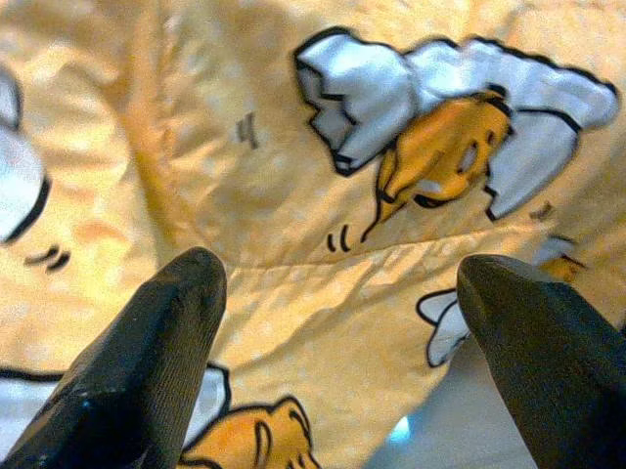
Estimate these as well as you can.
Q1. Distance of the spot at pixel x=444, y=35 from camera < 9in? Write 1 for yes and 0 for no.
A1. 0

Q2. Distance of the hanging blanket at x=324, y=195 from camera < 20in? Write 1 for yes and 0 for no.
A2. 1

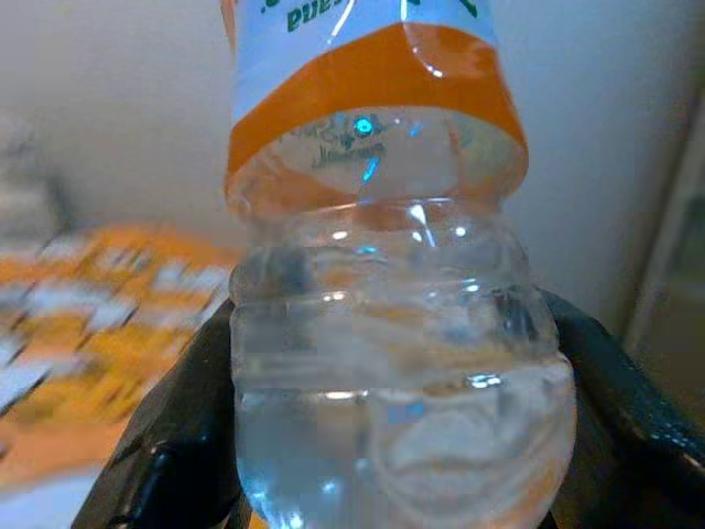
Q3. Distance of the spot at pixel x=218, y=326 from camera < 1in? Write 1 for yes and 0 for no.
A3. 0

Q4. Distance of the spot at pixel x=51, y=495 from camera < 23in? Write 1 for yes and 0 for no.
A4. 1

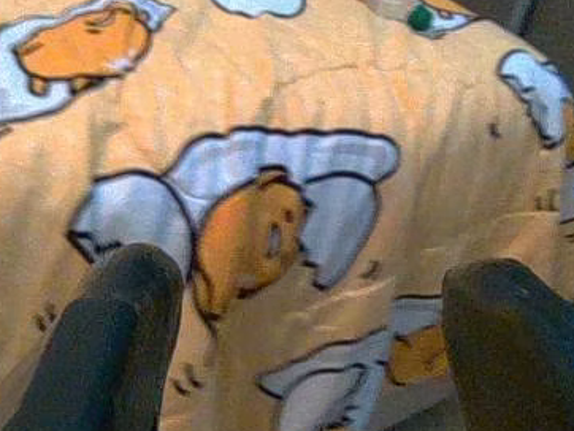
Q5. Distance of the spot at pixel x=198, y=373 from camera < 30in? Write 1 for yes and 0 for no.
A5. 1

Q6. Distance of the spot at pixel x=64, y=331 from camera < 4in? Write 1 for yes and 0 for no.
A6. 1

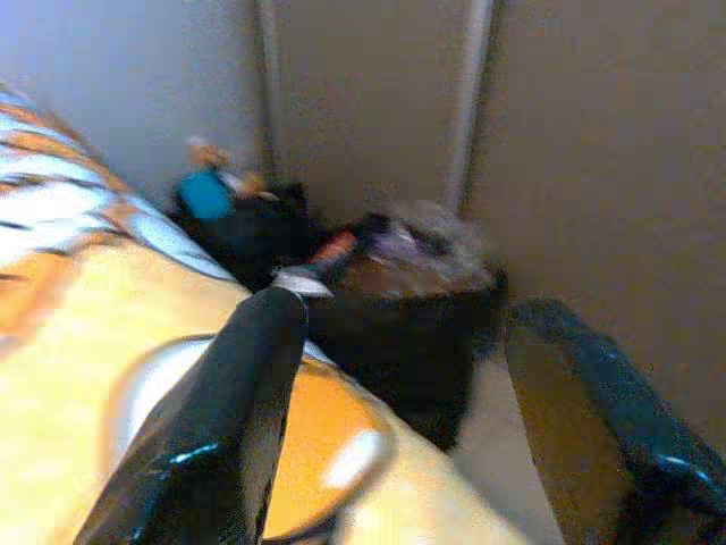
Q7. Distance of the spot at pixel x=146, y=302 from camera < 7.8in? Write 1 for yes and 0 for no.
A7. 0

Q8. Distance of the spot at pixel x=158, y=218 from camera < 9in? Write 1 for yes and 0 for no.
A8. 0

